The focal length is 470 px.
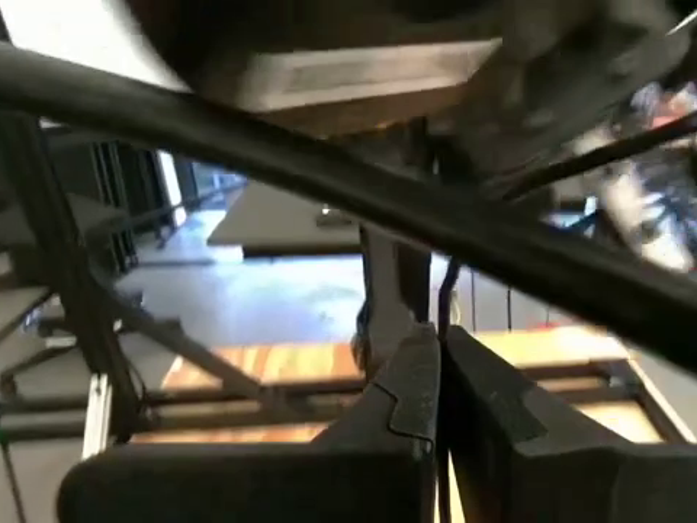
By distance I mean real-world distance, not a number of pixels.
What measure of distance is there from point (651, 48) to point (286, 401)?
63.2 cm

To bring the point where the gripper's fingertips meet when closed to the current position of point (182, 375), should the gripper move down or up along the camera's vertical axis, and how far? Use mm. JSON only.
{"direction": "down", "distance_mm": 166}

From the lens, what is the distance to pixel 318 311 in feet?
7.76

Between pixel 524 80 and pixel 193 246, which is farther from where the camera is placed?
pixel 193 246

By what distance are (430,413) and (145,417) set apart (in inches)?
28.11

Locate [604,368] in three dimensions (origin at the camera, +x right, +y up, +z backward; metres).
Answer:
(0.395, -0.165, -0.684)

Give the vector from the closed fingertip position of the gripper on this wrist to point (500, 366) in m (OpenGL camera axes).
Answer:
(0.005, 0.001, 0.028)

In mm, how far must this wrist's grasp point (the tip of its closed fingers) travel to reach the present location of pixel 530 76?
73

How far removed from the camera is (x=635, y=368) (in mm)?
678

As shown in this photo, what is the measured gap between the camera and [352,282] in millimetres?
2598

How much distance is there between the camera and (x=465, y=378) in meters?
0.08

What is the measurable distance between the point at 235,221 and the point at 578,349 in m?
0.71

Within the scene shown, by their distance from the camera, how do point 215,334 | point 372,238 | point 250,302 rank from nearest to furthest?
point 372,238 → point 215,334 → point 250,302

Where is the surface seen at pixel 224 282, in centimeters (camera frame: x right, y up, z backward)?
(-68.6, -11.8, -270.7)

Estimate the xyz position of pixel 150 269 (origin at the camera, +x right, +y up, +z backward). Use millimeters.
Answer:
(-1166, -48, -2904)

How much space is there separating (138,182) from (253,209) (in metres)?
2.15

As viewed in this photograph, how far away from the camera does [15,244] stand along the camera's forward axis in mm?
1801

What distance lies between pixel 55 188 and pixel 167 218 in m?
2.83

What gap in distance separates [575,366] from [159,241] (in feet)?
9.85

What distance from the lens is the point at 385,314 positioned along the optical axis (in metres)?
0.62

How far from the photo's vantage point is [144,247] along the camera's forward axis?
10.326 ft

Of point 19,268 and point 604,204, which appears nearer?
point 604,204

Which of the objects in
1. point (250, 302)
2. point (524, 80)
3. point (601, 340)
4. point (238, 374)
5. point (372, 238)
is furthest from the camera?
point (250, 302)

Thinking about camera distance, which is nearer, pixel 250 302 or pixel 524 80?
pixel 524 80

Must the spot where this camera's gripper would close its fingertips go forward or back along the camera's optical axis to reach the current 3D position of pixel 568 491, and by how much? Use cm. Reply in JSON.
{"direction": "back", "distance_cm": 6.6}

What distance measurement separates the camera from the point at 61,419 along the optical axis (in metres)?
0.72

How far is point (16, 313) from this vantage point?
2569 millimetres
